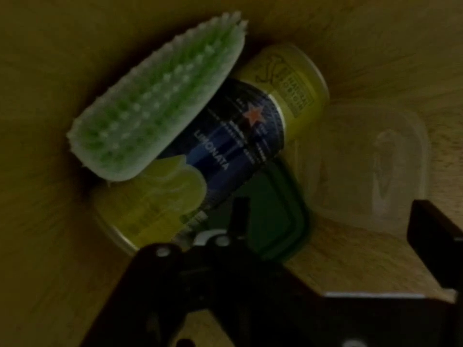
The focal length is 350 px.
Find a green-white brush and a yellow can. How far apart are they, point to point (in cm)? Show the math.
Green-white brush: at (138, 116), depth ≈ 16.4 cm
Yellow can: at (269, 100), depth ≈ 19.6 cm
Offset in the image plane ≈ 6.3 cm
Depth offset = 19.6 − 16.4 = 3.2 cm
Total distance = √(offset in the image plane² + depth offset²) = √(6.3² + 3.2²) = 7.1 cm
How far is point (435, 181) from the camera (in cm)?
22.8
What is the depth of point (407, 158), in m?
0.225
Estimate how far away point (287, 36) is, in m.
0.218
